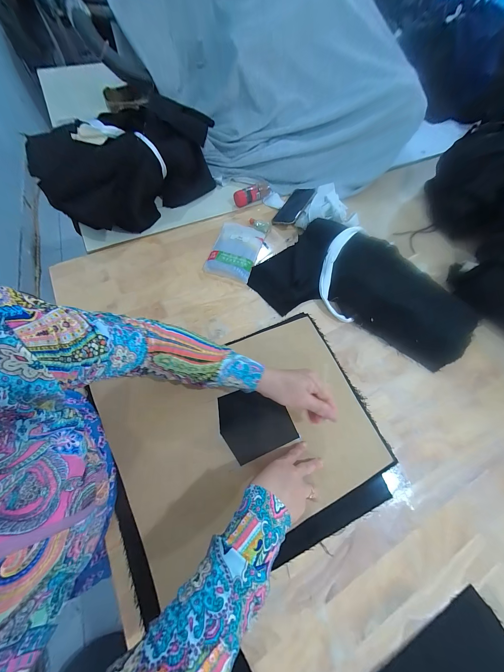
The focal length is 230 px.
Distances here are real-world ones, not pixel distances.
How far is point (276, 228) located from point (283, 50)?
37.3 cm

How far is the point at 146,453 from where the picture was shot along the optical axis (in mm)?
373

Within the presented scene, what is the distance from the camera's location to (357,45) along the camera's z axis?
0.61 meters

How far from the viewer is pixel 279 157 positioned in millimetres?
683

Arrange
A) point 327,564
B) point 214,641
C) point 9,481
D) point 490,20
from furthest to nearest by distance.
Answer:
point 490,20 → point 327,564 → point 214,641 → point 9,481

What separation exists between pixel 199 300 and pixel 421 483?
0.54 m

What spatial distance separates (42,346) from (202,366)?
0.624ft

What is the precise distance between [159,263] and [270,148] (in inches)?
18.88

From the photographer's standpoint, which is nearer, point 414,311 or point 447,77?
point 414,311

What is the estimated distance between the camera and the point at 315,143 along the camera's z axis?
2.205ft

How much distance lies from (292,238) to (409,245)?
33.9cm

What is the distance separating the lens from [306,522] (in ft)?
1.16

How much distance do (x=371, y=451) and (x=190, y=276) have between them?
518 mm

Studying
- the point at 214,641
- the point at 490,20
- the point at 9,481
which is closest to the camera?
the point at 9,481

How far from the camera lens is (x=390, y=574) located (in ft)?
1.13

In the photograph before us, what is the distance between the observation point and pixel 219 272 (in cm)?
56.1

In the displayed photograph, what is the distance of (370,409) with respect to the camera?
0.44 m

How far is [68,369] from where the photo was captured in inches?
9.18

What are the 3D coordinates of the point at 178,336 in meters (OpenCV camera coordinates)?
(-0.113, 0.001, 0.355)

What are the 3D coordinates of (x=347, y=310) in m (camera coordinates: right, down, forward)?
(0.215, -0.057, 0.522)

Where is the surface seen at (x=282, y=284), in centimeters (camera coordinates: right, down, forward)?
(7.2, -12.2, 54.7)

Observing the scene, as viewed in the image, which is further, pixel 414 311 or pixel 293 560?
pixel 414 311

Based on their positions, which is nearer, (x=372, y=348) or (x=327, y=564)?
(x=327, y=564)
